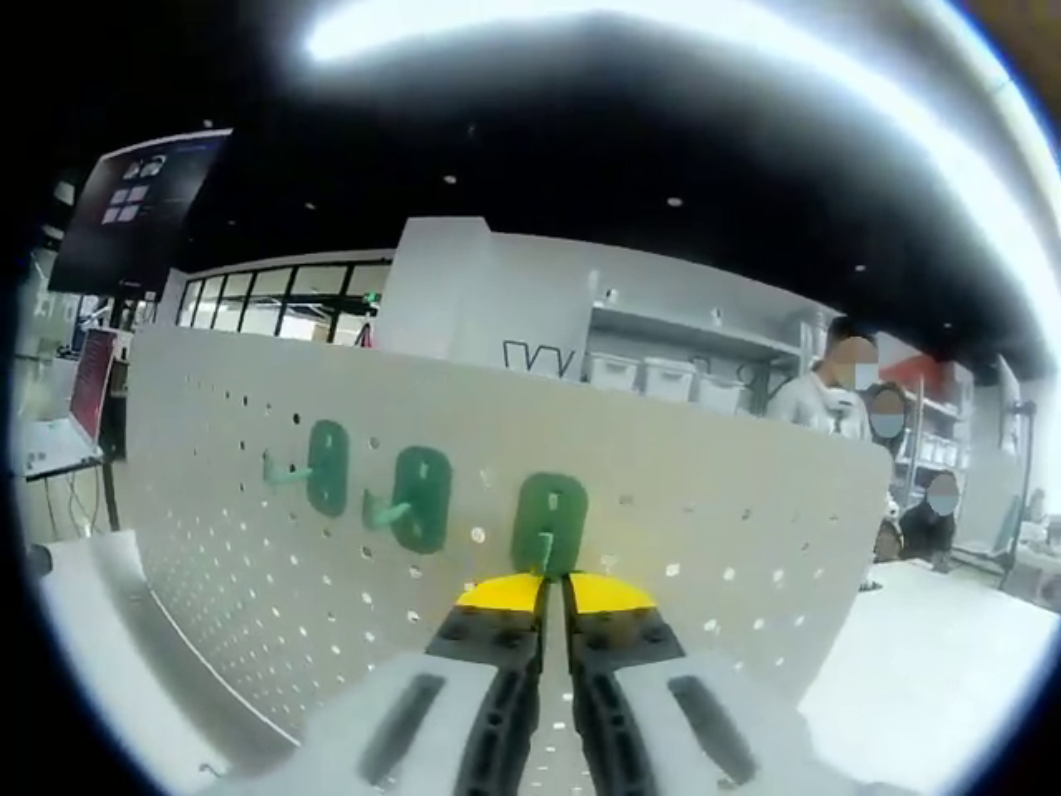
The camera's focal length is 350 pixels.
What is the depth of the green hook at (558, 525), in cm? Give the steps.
Actual span ≈ 2.6 cm
Opposite edges: (514, 518), (583, 530)
Span in the image = √((583 − 514)² + (530 − 518)²) = 70 px
Depth = focal length × actual span / span in the image = 350 × 2.6 / 70 = 13.0 cm
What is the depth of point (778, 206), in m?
1.75
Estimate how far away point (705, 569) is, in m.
0.12
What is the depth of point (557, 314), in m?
2.62
